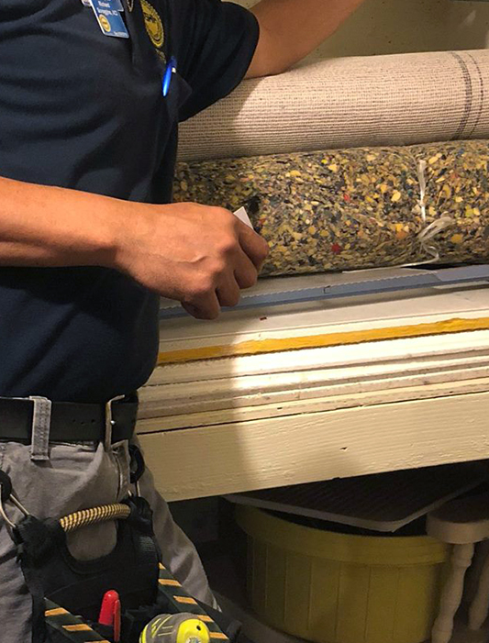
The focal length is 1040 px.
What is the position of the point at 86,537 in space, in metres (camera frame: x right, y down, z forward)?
(-0.15, 0.20, 0.96)

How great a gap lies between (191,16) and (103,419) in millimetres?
566

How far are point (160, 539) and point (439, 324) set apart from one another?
0.41 metres

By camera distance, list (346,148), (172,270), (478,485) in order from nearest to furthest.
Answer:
(172,270), (346,148), (478,485)

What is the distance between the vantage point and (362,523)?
153 cm

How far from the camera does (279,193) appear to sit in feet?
4.17

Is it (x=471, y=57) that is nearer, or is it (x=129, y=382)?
(x=129, y=382)

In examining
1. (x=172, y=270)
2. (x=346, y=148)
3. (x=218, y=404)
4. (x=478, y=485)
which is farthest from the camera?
(x=478, y=485)

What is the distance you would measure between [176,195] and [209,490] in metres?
0.36

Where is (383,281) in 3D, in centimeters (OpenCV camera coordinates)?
(17, -5, 130)

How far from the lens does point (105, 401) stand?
38.7 inches

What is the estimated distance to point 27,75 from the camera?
869 mm

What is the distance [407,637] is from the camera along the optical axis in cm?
161

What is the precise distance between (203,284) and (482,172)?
0.55 metres

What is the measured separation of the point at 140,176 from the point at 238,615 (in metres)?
0.92

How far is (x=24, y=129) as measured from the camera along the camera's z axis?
2.89ft

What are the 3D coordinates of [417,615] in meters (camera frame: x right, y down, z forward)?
(0.26, 0.44, 1.61)

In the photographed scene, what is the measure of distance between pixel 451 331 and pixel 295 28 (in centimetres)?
48

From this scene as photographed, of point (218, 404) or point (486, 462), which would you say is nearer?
point (218, 404)

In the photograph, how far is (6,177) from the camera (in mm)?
872

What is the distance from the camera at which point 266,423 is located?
118cm

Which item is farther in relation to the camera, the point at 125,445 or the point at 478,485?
the point at 478,485

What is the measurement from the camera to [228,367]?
1167 mm
